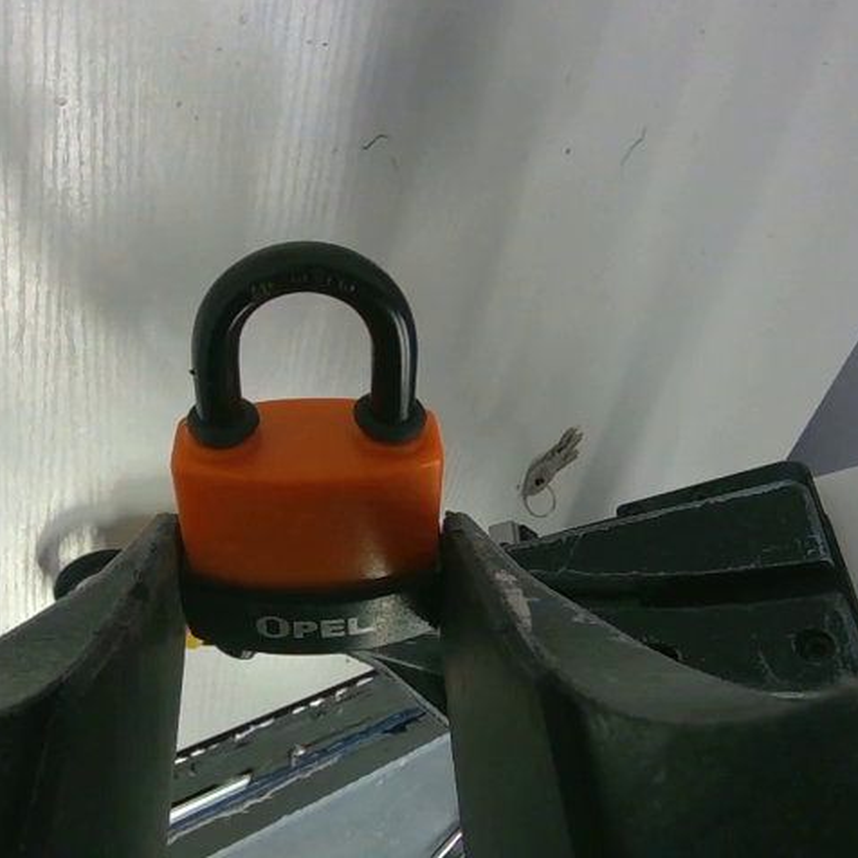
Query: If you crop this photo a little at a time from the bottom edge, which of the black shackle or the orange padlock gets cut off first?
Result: The orange padlock.
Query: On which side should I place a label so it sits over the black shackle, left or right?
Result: Left.
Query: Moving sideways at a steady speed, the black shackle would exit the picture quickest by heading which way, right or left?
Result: Left.
